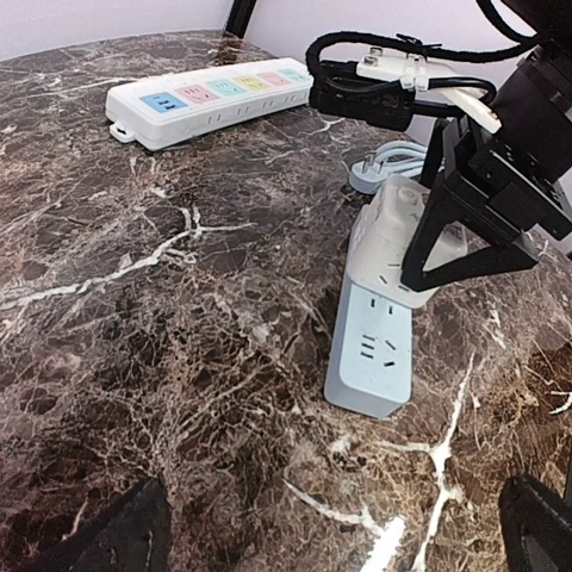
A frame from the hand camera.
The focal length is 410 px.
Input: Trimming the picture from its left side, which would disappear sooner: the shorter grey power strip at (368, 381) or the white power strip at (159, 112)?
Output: the white power strip
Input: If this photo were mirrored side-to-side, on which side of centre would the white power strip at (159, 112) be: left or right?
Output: right
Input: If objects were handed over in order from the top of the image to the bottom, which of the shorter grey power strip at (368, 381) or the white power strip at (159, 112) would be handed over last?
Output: the shorter grey power strip
